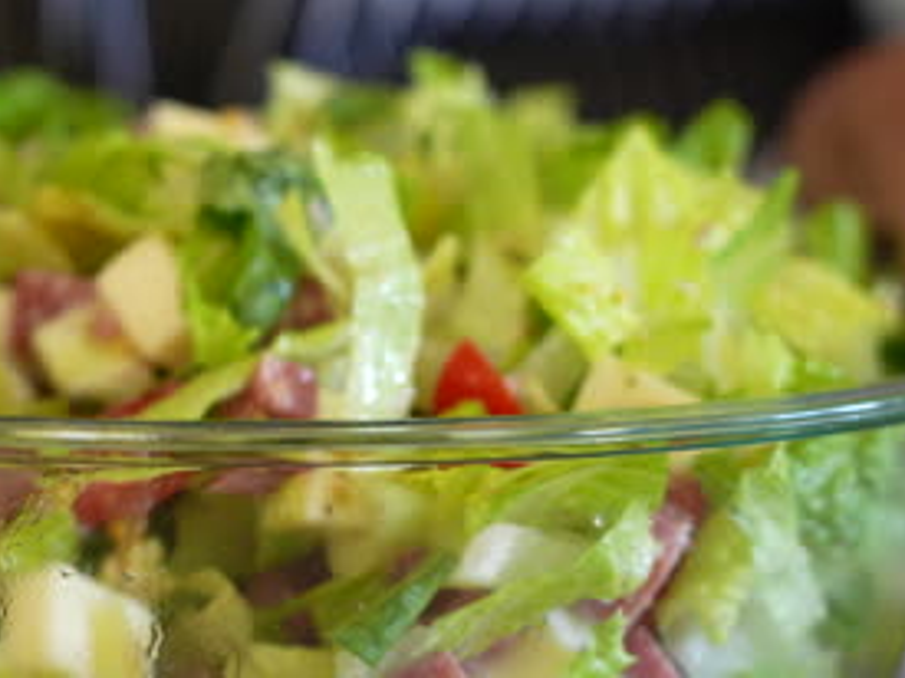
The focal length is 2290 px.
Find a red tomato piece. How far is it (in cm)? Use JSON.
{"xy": [126, 498], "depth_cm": 34.2}
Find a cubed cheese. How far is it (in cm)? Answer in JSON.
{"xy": [146, 297], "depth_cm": 44.1}
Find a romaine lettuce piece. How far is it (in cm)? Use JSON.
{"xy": [373, 287], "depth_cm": 42.7}
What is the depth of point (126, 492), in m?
0.341
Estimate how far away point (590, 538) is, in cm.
36.5
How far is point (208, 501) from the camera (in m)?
0.343
